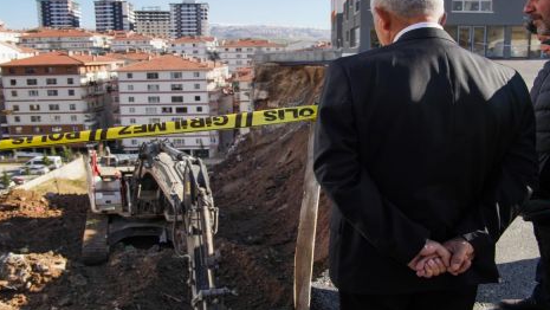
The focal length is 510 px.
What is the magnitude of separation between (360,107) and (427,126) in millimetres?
242

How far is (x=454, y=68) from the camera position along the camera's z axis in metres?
1.78

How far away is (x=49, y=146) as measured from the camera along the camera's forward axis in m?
3.72

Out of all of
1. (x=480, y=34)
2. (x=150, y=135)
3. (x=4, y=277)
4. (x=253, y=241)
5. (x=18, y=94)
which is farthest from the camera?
(x=18, y=94)

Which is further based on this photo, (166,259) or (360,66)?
(166,259)

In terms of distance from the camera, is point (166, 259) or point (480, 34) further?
point (480, 34)

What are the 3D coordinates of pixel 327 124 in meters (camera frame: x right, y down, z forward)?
(0.18, -0.10, 1.73)

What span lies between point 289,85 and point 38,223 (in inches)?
544

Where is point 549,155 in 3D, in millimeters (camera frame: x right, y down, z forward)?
(1275, 3, 2340)

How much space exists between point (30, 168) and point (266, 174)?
28.8 meters

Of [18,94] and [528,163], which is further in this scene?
[18,94]

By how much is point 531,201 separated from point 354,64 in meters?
1.22

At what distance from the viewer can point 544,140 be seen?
7.68ft

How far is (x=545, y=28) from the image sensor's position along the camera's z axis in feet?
7.61

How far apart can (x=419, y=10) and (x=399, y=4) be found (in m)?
0.07

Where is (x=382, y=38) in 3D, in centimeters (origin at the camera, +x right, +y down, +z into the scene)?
(41, -45, 195)

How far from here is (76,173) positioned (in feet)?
123

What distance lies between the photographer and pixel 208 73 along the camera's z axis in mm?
61721

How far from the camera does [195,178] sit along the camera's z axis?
10011 millimetres

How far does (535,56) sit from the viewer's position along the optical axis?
2668cm

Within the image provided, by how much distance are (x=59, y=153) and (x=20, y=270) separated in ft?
129

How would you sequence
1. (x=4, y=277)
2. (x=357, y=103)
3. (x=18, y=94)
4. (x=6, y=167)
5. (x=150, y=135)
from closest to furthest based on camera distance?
(x=357, y=103)
(x=150, y=135)
(x=4, y=277)
(x=6, y=167)
(x=18, y=94)

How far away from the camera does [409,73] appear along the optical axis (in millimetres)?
1725
